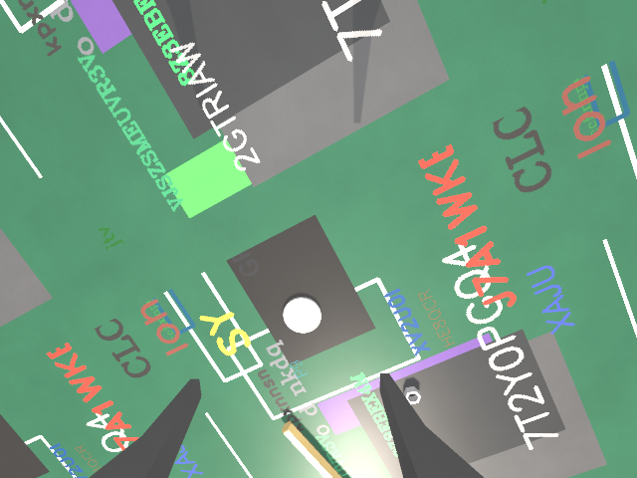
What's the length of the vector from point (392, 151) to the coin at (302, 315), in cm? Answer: 11.4 centimeters
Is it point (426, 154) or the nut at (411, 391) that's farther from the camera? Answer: the nut at (411, 391)
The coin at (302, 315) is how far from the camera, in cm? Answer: 21.1 centimeters
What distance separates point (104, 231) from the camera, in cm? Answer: 20.6 centimeters
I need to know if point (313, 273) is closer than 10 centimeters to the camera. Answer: nope
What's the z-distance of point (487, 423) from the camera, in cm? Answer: 22.6 centimeters
